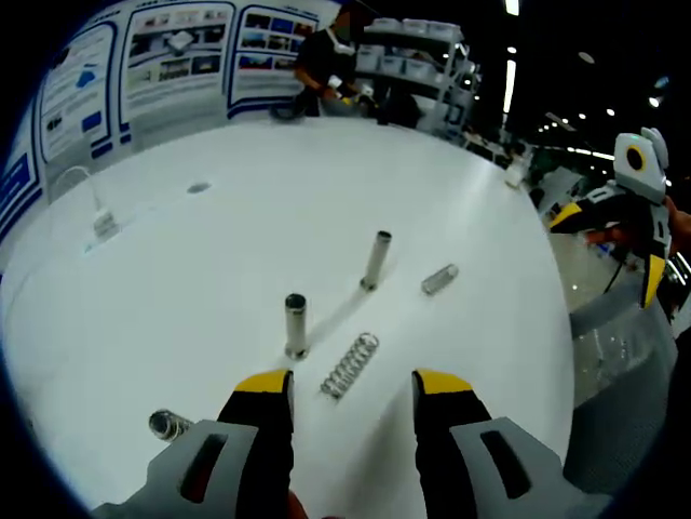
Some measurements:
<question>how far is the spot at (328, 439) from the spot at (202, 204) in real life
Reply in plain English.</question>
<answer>The Euclidean distance from the spot at (202, 204) to the spot at (328, 439) measures 31.3 centimetres.</answer>
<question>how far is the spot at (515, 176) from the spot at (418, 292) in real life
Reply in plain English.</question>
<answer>The Euclidean distance from the spot at (418, 292) to the spot at (515, 176) measures 92.9 centimetres.</answer>
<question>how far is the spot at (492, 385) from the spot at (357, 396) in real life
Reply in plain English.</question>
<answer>The Euclidean distance from the spot at (357, 396) to the spot at (492, 385) measures 11.8 centimetres.</answer>
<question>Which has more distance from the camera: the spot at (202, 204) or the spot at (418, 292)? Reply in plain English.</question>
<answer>Between the spot at (418, 292) and the spot at (202, 204), the greater distance from the camera belongs to the spot at (202, 204).</answer>
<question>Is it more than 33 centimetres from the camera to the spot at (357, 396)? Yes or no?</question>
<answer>No</answer>
